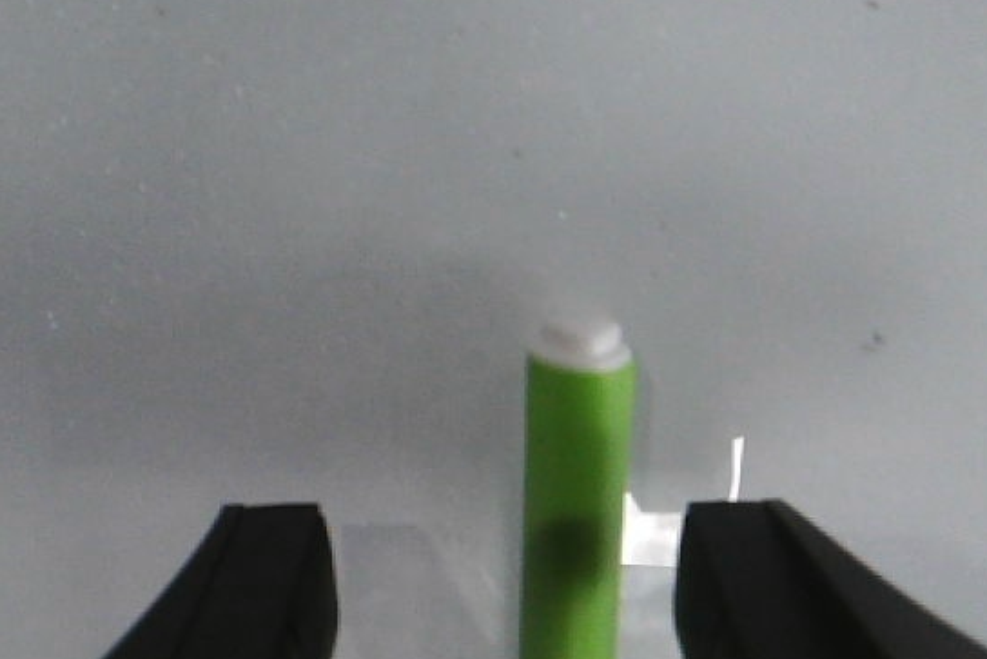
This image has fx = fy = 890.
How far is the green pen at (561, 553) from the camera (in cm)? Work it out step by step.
Physical span ~ 1.5 cm
Opposite edges: (523, 552), (620, 555)
Span in the image = sqrt((620 - 523)**2 + (555 - 552)**2) = 97 px
Depth = focal length * physical span / span in the image = 890 * 1.5 / 97 = 13.8 cm
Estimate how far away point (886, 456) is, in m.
0.14
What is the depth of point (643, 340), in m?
0.14
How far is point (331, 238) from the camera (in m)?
0.14
